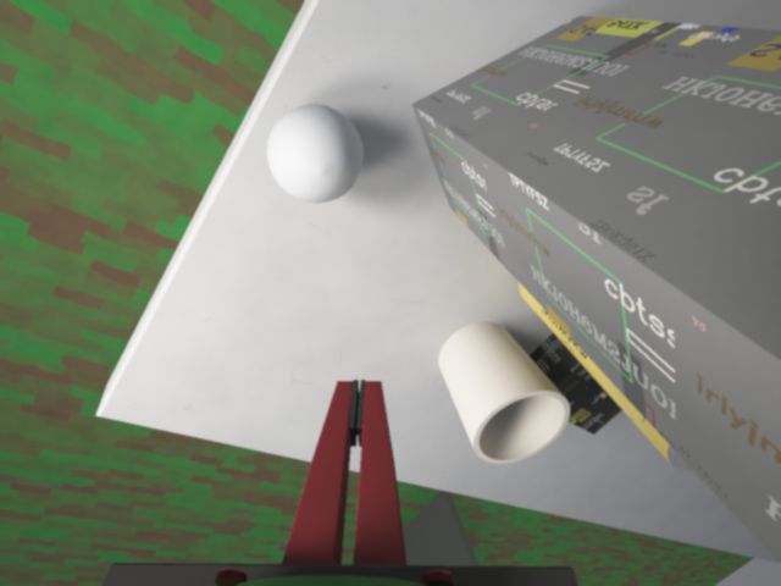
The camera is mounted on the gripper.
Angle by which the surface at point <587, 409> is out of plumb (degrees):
90
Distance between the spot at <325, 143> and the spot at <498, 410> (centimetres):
16
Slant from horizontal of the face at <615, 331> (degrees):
90
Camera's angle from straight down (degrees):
36
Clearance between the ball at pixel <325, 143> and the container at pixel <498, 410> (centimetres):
13
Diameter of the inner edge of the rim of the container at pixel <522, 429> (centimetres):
5
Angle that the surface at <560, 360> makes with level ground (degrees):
90
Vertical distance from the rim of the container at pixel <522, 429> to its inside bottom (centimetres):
6
